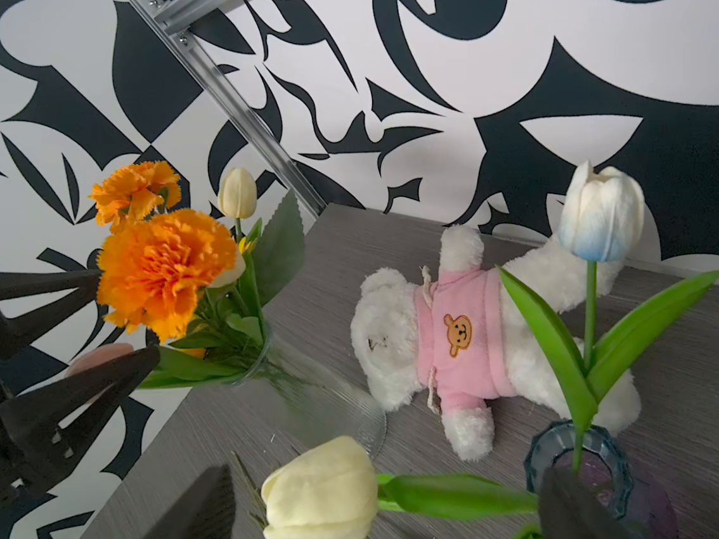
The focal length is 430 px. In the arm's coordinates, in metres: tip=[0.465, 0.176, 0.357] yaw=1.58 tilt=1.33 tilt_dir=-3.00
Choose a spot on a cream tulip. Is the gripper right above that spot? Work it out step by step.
Cream tulip: pixel (321, 491)
Where the gripper would land: below the picture
Gap right in the picture ~ -0.058 m
Gap up in the picture ~ 0.021 m
Picture right, in the arm's axes = (cos(yaw), sin(yaw)) = (cos(1.58), sin(1.58)) = (-0.009, 1.000)
Picture up, in the arm's axes = (-sin(yaw), cos(yaw)) = (-1.000, -0.009)
Move = gap right * picture right + gap up * picture up = -0.058 * (-0.009, 1.000) + 0.021 * (-1.000, -0.009) = (-0.020, -0.058) m
Goal = tip + move = (0.465, 0.176) + (-0.020, -0.058) = (0.445, 0.118) m
Distance to move = sqrt((-0.020)**2 + (-0.058)**2) = 0.061 m
Lined up (within 0.02 m)? 0.061 >= 0.02, so no
